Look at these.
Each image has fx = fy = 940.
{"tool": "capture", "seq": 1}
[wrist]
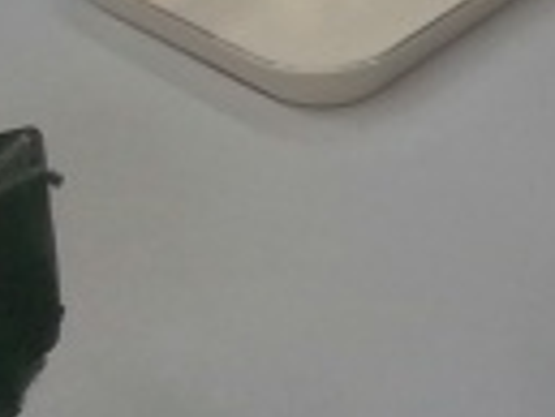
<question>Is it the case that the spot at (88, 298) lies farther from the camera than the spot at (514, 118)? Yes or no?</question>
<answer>No.</answer>
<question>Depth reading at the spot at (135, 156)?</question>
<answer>28.4 centimeters.</answer>
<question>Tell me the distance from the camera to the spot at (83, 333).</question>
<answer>23.4 centimeters.</answer>
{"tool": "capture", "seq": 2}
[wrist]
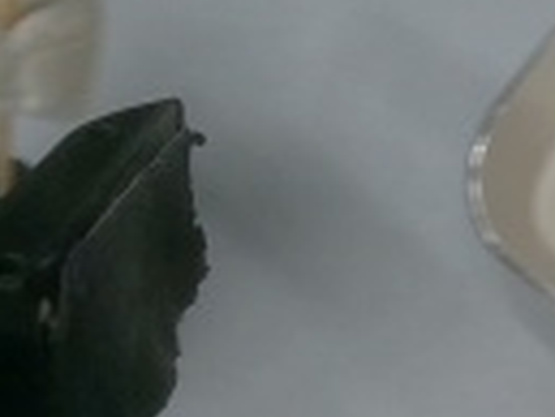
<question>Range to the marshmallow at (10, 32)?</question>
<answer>13.4 centimeters.</answer>
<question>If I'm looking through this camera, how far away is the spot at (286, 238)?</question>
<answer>26.3 centimeters.</answer>
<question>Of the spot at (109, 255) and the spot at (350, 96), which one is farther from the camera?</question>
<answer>The spot at (350, 96).</answer>
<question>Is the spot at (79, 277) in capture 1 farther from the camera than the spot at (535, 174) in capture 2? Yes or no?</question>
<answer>Yes.</answer>
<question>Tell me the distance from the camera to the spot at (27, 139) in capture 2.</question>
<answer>37.3 centimeters.</answer>
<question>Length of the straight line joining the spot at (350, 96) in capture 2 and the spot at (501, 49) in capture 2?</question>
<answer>4.9 centimeters.</answer>
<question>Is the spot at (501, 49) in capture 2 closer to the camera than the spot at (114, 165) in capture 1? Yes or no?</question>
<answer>Yes.</answer>
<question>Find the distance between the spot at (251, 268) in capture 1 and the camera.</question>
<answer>24.5 centimeters.</answer>
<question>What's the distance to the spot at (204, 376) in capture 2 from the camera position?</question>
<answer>26.0 centimeters.</answer>
